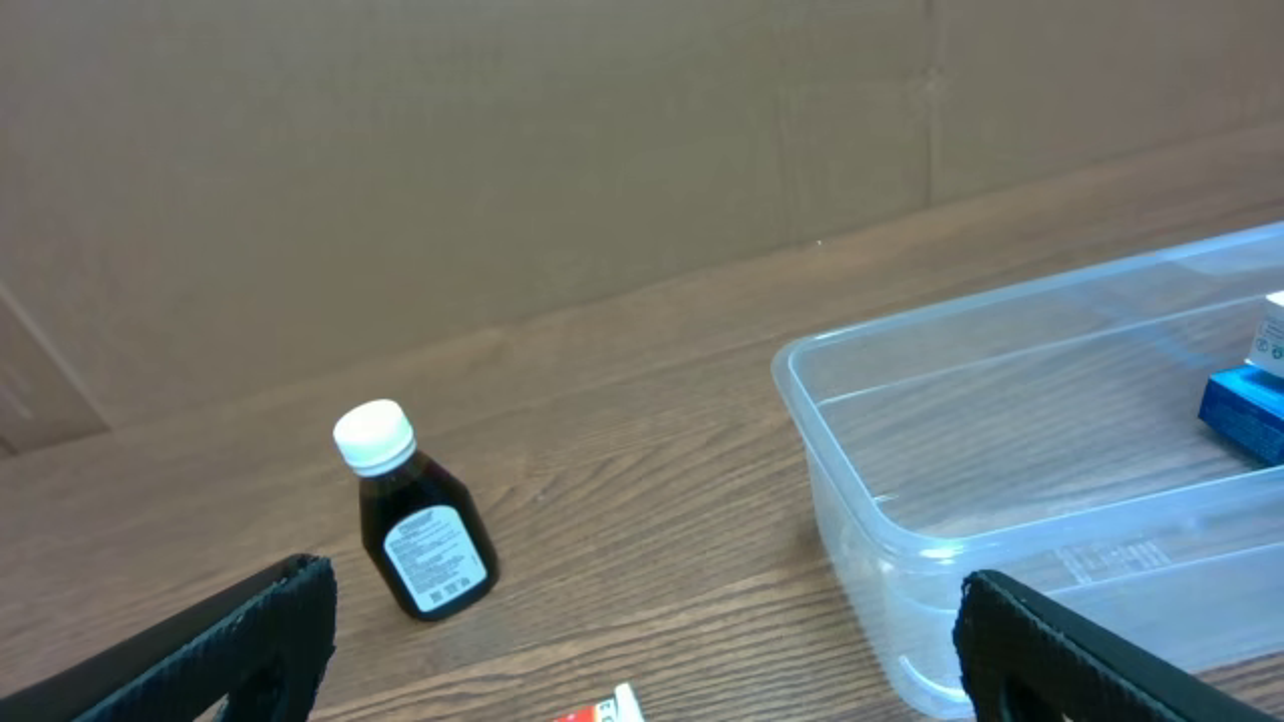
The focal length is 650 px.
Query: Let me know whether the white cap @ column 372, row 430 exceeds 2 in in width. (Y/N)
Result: N
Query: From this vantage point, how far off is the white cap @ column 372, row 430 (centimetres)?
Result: Around 27.6 cm.
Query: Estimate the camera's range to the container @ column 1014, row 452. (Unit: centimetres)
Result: Around 33.2 cm.
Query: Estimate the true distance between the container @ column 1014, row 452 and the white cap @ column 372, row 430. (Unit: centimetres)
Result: The distance is about 31.1 cm.
